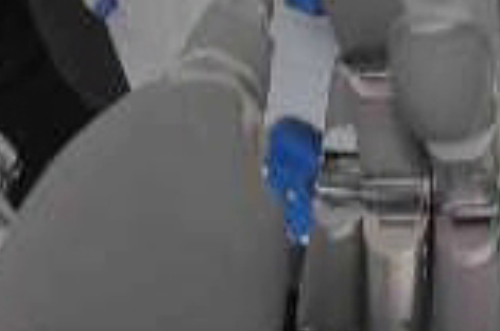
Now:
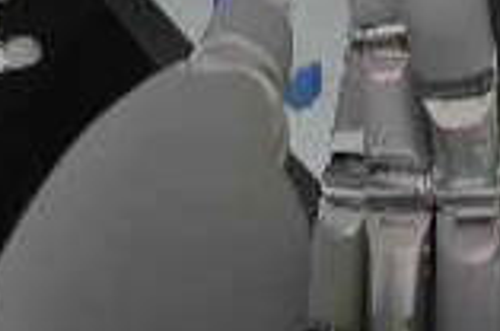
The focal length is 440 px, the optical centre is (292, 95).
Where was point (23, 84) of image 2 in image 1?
hidden
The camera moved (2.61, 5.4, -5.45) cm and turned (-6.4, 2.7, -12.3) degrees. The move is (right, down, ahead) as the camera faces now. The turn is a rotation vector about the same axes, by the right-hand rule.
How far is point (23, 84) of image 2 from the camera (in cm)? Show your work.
Match in image 1: hidden, so can't triangulate
Estimated depth ≈ 82.1 cm
